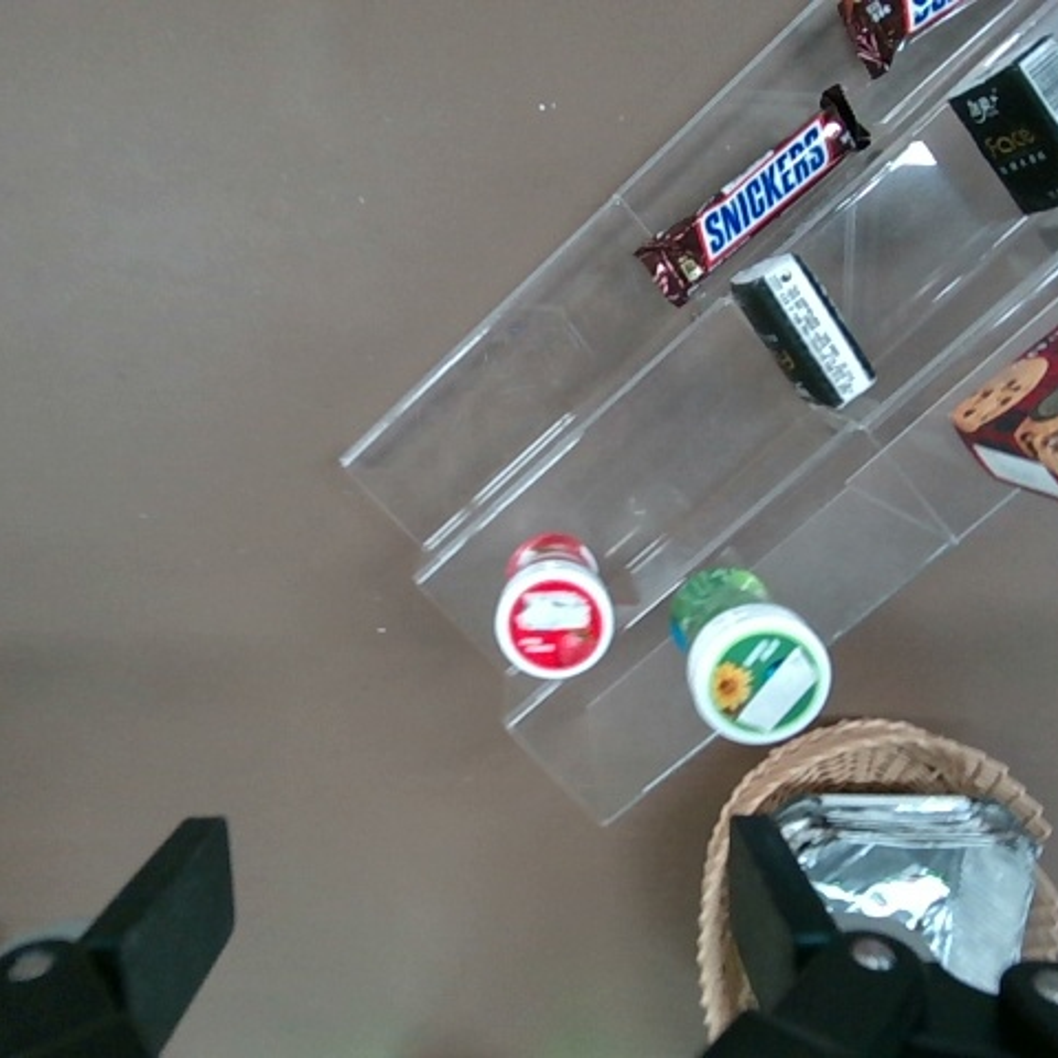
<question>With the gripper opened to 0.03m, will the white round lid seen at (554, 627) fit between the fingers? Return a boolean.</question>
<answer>false</answer>
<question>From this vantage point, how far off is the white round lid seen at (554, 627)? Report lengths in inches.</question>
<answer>15.6</answer>
